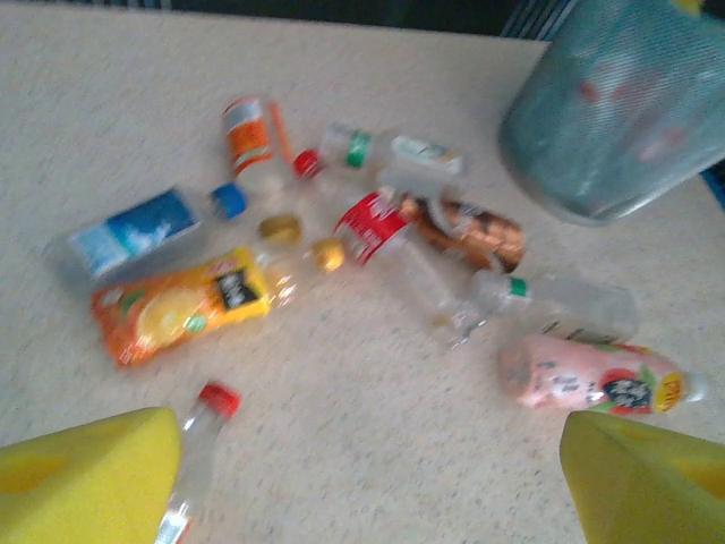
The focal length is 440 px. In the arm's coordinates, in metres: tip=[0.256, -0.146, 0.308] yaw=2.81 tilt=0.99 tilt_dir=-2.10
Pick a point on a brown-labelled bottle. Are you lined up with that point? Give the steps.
Brown-labelled bottle: at (476, 232)
Where the gripper would land if it went straight down: (259, 484)
Error right in the picture ≈ 0.183 m
Error up in the picture ≈ 0.231 m
Picture right, in the arm's axes = (cos(yaw), sin(yaw)) = (cos(2.81), sin(2.81)) = (-0.946, 0.326)
Picture up, in the arm's axes = (-sin(yaw), cos(yaw)) = (-0.326, -0.946)
Move = error right × picture right + error up × picture up = 0.183 × (-0.946, 0.326) + 0.231 × (-0.326, -0.946) = (-0.248, -0.159) m
New position = tip + move = (0.256, -0.146) + (-0.248, -0.159) = (0.008, -0.305) m
Length of the move = √((-0.248)² + (-0.159)²) = 0.295 m
Lined up (within 0.02 m)? 0.295 ≥ 0.02, so no
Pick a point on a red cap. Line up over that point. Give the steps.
Red cap: at (220, 399)
Where the gripper would land if it went straight down: (259, 484)
Error right in the picture ≈ -0.038 m
Error up in the picture ≈ 0.055 m
Picture right, in the arm's axes = (cos(yaw), sin(yaw)) = (cos(2.81), sin(2.81)) = (-0.946, 0.326)
Picture up, in the arm's axes = (-sin(yaw), cos(yaw)) = (-0.326, -0.946)
Move = error right × picture right + error up × picture up = -0.038 × (-0.946, 0.326) + 0.055 × (-0.326, -0.946) = (0.018, -0.064) m
New position = tip + move = (0.256, -0.146) + (0.018, -0.064) = (0.274, -0.210) m
Length of the move = √(0.018² + (-0.064)²) = 0.066 m
Lined up to begin with (within 0.02 m)? 0.066 ≥ 0.02, so no
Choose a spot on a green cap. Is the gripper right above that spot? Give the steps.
Green cap: at (518, 288)
Where the gripper would land if it went straight down: (259, 484)
Error right in the picture ≈ 0.229 m
Error up in the picture ≈ 0.182 m
Picture right, in the arm's axes = (cos(yaw), sin(yaw)) = (cos(2.81), sin(2.81)) = (-0.946, 0.326)
Picture up, in the arm's axes = (-sin(yaw), cos(yaw)) = (-0.326, -0.946)
Move = error right × picture right + error up × picture up = 0.229 × (-0.946, 0.326) + 0.182 × (-0.326, -0.946) = (-0.276, -0.098) m
New position = tip + move = (0.256, -0.146) + (-0.276, -0.098) = (-0.020, -0.244) m
Length of the move = √((-0.276)² + (-0.098)²) = 0.293 m
Lined up (within 0.02 m)? 0.293 ≥ 0.02, so no
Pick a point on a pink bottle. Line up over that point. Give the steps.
Pink bottle: at (589, 380)
Where the gripper would land if it went straight down: (259, 484)
Error right in the picture ≈ 0.284 m
Error up in the picture ≈ 0.091 m
Picture right, in the arm's axes = (cos(yaw), sin(yaw)) = (cos(2.81), sin(2.81)) = (-0.946, 0.326)
Picture up, in the arm's axes = (-sin(yaw), cos(yaw)) = (-0.326, -0.946)
Move = error right × picture right + error up × picture up = 0.284 × (-0.946, 0.326) + 0.091 × (-0.326, -0.946) = (-0.298, 0.006) m
New position = tip + move = (0.256, -0.146) + (-0.298, 0.006) = (-0.042, -0.140) m
Length of the move = √((-0.298)² + 0.006²) = 0.298 m
Lined up to begin with (within 0.02 m)? 0.298 ≥ 0.02, so no
